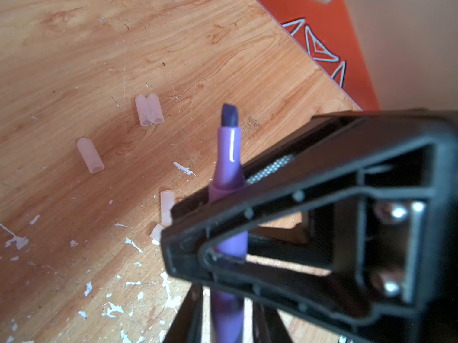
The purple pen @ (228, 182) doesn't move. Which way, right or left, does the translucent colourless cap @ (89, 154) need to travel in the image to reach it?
right
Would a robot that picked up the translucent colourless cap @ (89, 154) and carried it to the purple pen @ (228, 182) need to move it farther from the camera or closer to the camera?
closer
